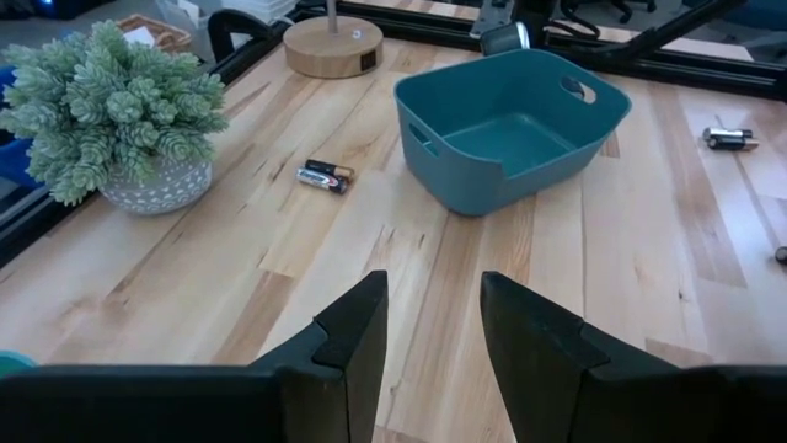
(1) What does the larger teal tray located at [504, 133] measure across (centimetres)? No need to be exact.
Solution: Around 22 centimetres
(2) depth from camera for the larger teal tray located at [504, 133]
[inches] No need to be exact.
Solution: Around 18 inches
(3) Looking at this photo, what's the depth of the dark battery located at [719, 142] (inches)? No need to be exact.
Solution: Around 18 inches
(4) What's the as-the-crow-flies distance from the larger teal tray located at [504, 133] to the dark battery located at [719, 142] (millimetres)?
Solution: Around 247 millimetres
